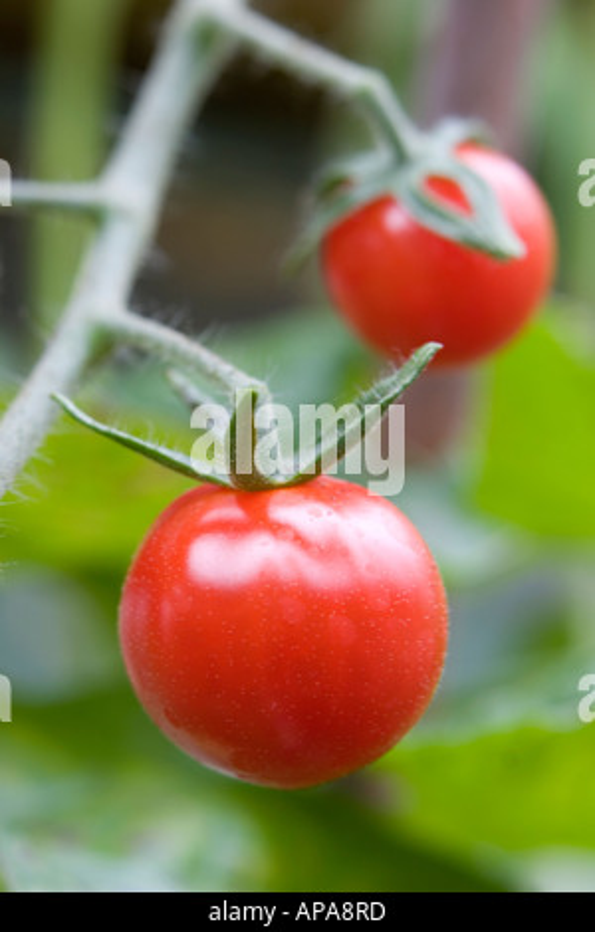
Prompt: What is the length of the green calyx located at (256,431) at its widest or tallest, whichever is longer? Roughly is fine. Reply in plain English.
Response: I'd put the green calyx located at (256,431) at 3 cm.

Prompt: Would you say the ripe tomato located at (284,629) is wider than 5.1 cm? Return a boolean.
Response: false

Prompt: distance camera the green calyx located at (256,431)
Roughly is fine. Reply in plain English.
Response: 18 cm.

